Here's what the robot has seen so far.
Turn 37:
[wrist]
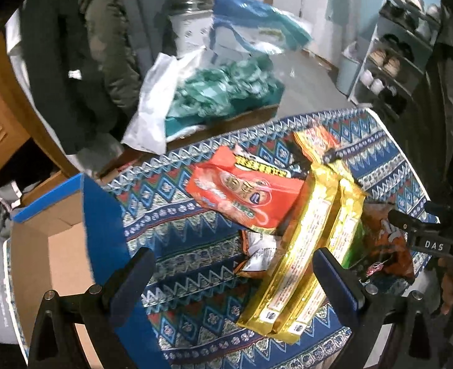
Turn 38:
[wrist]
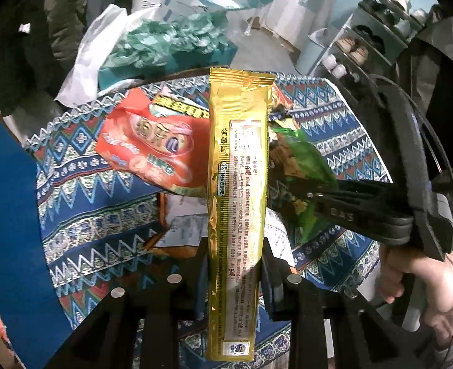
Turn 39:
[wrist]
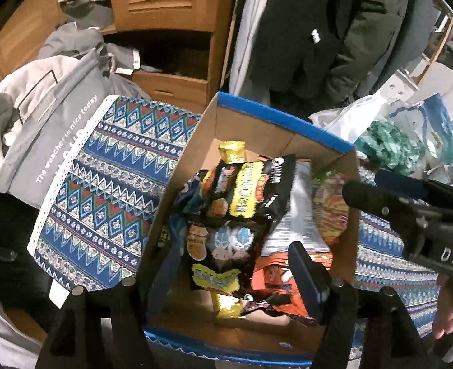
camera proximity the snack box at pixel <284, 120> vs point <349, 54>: the snack box at pixel <284, 120>
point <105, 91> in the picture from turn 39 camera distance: 357 mm
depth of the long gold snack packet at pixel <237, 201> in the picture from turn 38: 96 mm
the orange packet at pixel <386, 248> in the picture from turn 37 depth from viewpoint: 180 mm
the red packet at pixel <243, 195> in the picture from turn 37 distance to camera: 240 mm
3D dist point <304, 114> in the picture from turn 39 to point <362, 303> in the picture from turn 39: 643 mm
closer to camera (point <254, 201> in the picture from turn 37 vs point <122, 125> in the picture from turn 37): point <254, 201> in the picture from turn 37
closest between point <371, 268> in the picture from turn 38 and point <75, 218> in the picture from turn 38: point <75, 218> in the picture from turn 38
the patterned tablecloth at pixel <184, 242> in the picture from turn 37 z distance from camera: 257 mm
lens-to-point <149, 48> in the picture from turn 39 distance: 662 mm
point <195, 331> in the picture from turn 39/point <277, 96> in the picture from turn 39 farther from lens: point <277, 96> in the picture from turn 39
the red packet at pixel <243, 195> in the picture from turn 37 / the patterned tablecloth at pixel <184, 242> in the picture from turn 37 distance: 107 mm
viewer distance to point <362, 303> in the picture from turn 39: 57 mm
